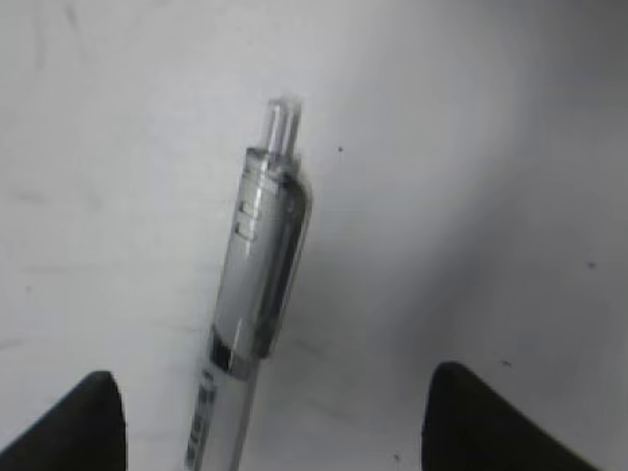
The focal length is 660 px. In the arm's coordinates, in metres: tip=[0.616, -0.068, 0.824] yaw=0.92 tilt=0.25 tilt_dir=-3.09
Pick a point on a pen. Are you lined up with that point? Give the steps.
Pen: pixel (239, 375)
Spot straight below the gripper: (300, 344)
Offset right in the image: about -0.014 m
Offset up in the image: about -0.006 m
Image right, in the arm's axes = (cos(yaw), sin(yaw)) = (cos(0.92), sin(0.92)) = (0.606, 0.796)
Image up, in the arm's axes = (-sin(yaw), cos(yaw)) = (-0.796, 0.606)
Move = offset right * image right + offset up * image up = -0.014 * (0.606, 0.796) + (-0.006) * (-0.796, 0.606) = (-0.004, -0.015) m
Goal = tip + move = (0.616, -0.068) + (-0.004, -0.015) = (0.612, -0.083) m
Length of the move = sqrt((-0.004)^2 + (-0.015)^2) = 0.016 m
Lined up (within 0.02 m)? 0.016 < 0.02, so yes
